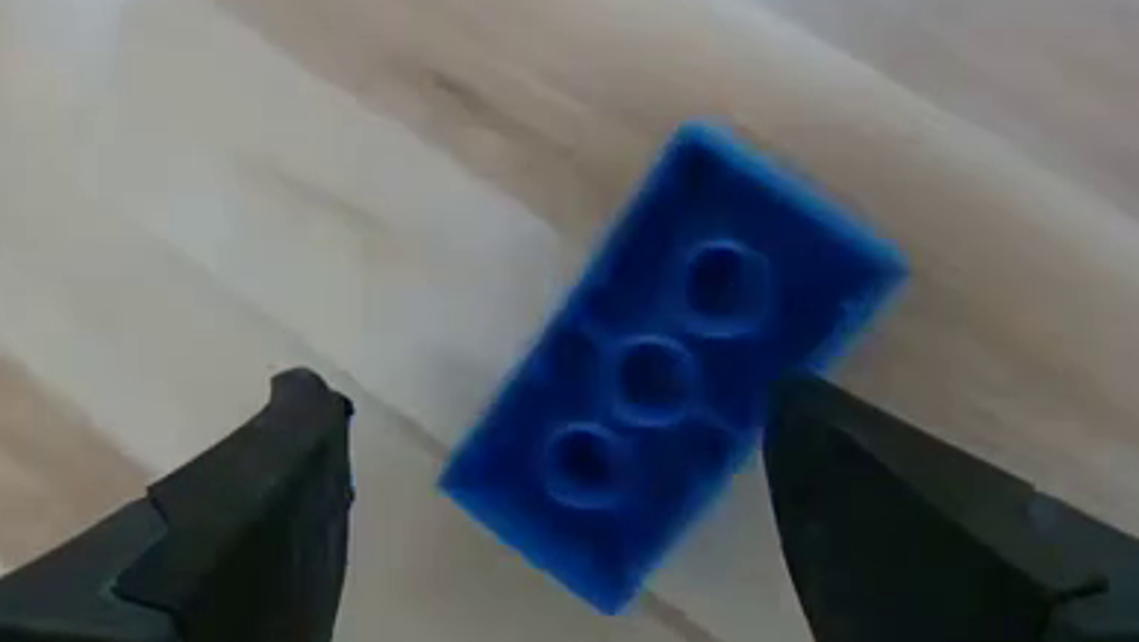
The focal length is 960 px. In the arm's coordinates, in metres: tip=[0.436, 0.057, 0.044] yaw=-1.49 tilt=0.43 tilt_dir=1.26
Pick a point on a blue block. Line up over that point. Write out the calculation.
Blue block: pixel (669, 404)
Where the gripper would land: (609, 365)
Offset right in the picture ~ 0.009 m
Offset up in the picture ~ -0.005 m
Picture right, in the arm's axes = (cos(yaw), sin(yaw)) = (cos(-1.49), sin(-1.49)) = (0.081, -0.997)
Picture up, in the arm's axes = (-sin(yaw), cos(yaw)) = (0.997, 0.081)
Move = offset right * picture right + offset up * picture up = 0.009 * (0.081, -0.997) + (-0.005) * (0.997, 0.081) = (-0.004, -0.009) m
Target = tip + move = (0.436, 0.057) + (-0.004, -0.009) = (0.432, 0.048) m
Distance to move = sqrt((-0.004)**2 + (-0.009)**2) = 0.010 m
Lined up already (within 0.02 m)? 0.010 < 0.02, so yes
